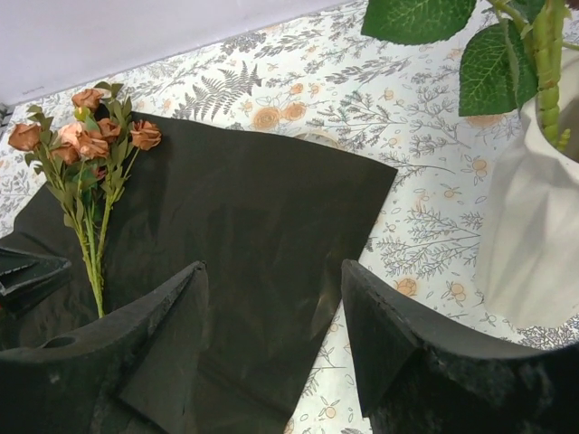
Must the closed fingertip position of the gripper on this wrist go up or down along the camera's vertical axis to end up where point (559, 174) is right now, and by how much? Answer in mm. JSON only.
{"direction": "up", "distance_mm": 35}

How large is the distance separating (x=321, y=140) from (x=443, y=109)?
0.462ft

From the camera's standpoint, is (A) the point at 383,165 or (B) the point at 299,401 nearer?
(B) the point at 299,401

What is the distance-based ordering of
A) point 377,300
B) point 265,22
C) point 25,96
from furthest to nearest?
point 25,96 > point 265,22 > point 377,300

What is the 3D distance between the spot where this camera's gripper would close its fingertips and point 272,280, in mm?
273

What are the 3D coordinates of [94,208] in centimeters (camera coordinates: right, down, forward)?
(-27.6, -1.2, 54.1)

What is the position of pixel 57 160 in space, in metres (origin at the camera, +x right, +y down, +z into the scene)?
(-0.330, -0.080, 0.541)

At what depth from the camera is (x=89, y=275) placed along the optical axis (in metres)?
0.495

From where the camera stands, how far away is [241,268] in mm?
438

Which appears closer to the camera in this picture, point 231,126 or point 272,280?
point 272,280

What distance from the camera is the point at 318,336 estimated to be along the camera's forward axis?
1.240 ft

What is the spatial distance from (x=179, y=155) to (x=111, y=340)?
50.7 cm

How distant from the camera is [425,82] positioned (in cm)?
46.3

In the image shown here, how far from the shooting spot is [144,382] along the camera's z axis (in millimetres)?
78

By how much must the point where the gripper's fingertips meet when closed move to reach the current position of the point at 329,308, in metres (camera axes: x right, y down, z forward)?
(0.045, 0.070, 0.235)

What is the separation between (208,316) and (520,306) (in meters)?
0.299

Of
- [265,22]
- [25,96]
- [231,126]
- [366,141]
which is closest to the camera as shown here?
[366,141]

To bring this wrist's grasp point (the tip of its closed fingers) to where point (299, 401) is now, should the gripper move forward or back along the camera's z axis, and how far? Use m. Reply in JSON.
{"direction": "forward", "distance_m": 0.215}

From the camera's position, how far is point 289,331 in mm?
391

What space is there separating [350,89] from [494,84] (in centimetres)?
37.1

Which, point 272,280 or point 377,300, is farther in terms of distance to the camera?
point 272,280

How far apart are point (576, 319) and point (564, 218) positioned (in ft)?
0.693

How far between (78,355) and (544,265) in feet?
0.699

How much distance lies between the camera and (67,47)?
2.245ft

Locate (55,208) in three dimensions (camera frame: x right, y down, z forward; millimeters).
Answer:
(-375, -14, 609)

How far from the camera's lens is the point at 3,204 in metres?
0.674

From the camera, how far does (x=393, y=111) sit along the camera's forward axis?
46.2 centimetres
